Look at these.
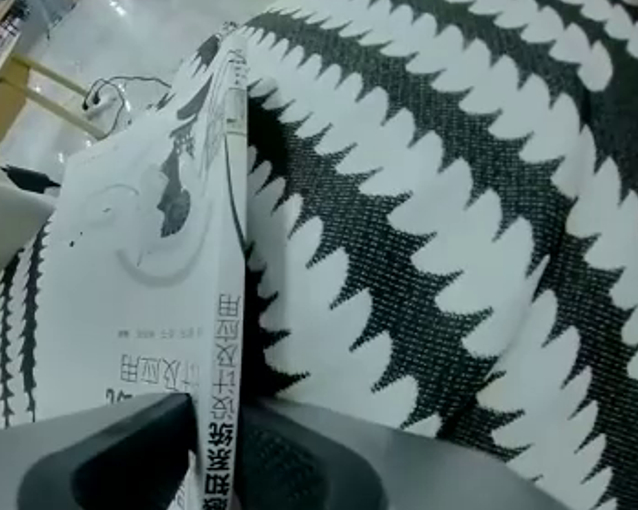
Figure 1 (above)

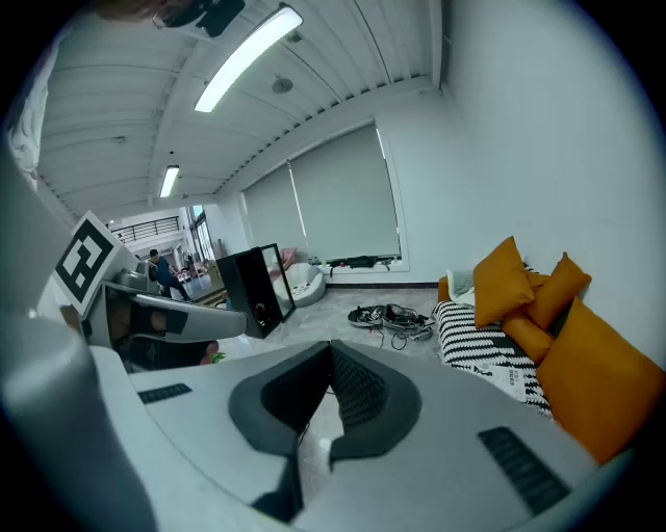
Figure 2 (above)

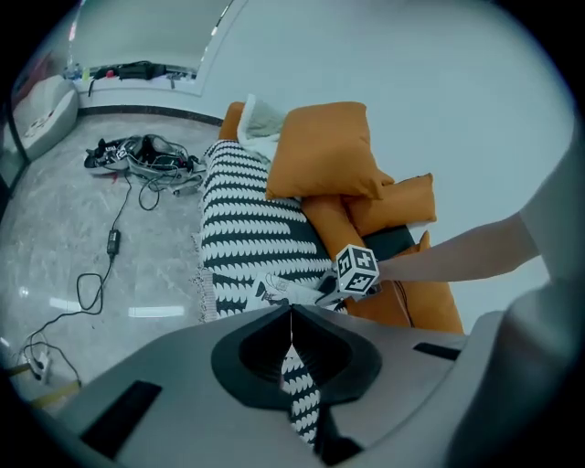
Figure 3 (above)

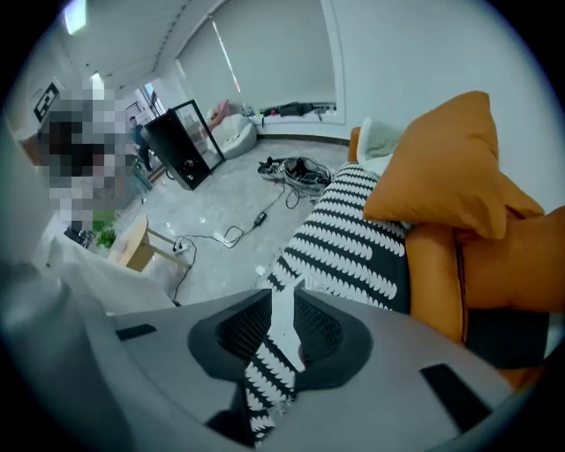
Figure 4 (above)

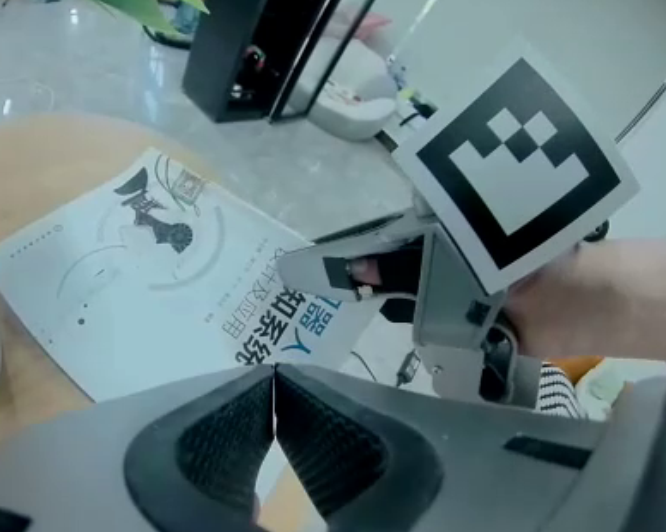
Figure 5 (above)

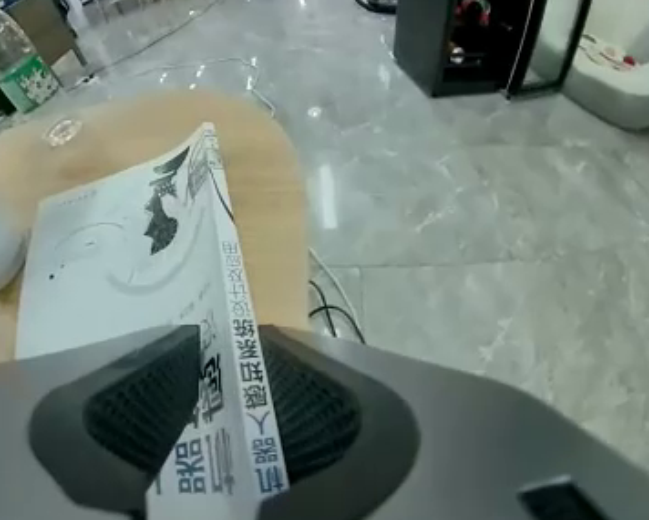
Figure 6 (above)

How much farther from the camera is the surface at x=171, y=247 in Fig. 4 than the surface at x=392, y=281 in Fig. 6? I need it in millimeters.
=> 433 mm
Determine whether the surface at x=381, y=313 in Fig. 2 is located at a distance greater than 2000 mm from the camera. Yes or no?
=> No
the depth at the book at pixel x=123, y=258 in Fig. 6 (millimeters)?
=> Roughly 150 mm
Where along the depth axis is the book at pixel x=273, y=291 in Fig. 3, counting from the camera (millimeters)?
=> Roughly 340 mm
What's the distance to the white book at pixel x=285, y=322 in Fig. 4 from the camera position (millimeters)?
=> Roughly 293 mm
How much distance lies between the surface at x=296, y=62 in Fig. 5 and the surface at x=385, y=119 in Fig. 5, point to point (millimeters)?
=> Roughly 894 mm
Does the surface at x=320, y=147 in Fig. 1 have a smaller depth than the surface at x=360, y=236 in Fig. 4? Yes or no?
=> Yes
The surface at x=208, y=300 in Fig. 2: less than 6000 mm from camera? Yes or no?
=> Yes
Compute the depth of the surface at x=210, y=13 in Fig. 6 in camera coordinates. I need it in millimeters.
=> Roughly 1589 mm
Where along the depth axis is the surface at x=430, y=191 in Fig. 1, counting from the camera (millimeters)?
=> Roughly 120 mm
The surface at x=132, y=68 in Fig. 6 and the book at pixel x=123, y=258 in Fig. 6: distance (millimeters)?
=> Roughly 1946 mm
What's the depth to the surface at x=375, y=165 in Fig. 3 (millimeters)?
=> Roughly 372 mm
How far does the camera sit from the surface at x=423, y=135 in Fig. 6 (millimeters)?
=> Roughly 892 mm
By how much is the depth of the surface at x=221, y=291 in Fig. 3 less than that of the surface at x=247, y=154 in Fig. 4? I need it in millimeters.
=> 1598 mm
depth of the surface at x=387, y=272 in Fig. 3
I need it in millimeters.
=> Roughly 299 mm
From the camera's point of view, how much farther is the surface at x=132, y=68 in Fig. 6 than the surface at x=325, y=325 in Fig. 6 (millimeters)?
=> Roughly 579 mm
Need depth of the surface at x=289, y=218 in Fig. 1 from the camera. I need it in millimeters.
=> Roughly 128 mm
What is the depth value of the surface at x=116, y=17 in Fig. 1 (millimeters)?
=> Roughly 1078 mm
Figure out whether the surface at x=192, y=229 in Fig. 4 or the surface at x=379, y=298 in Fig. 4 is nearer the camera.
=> The surface at x=379, y=298 in Fig. 4
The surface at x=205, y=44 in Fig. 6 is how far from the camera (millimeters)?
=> Roughly 1279 mm
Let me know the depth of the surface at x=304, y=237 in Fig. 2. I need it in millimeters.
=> Roughly 3018 mm
